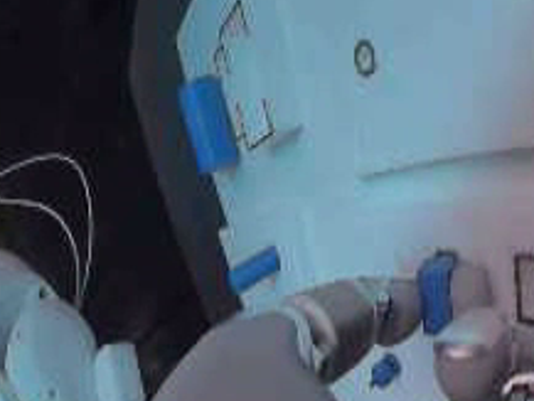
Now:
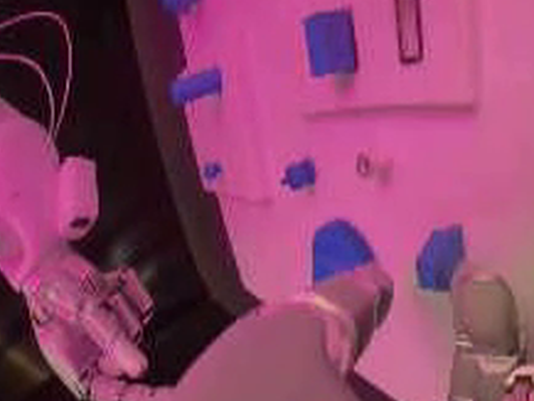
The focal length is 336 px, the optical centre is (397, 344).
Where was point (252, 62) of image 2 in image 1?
[314, 249]
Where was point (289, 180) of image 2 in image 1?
[376, 380]
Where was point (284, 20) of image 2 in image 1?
[355, 220]
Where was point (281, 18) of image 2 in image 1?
[352, 216]
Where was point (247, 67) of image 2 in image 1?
[308, 253]
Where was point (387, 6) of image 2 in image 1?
[502, 258]
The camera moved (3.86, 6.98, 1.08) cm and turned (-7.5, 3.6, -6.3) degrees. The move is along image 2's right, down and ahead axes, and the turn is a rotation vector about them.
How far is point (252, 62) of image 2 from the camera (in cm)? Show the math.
Match in image 1: (314, 249)
Lens distortion: too large to triangulate
Estimated depth ~ 17.9 cm
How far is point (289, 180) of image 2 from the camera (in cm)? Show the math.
Match in image 1: (376, 380)
Lens distortion: too large to triangulate
Estimated depth ~ 18.8 cm
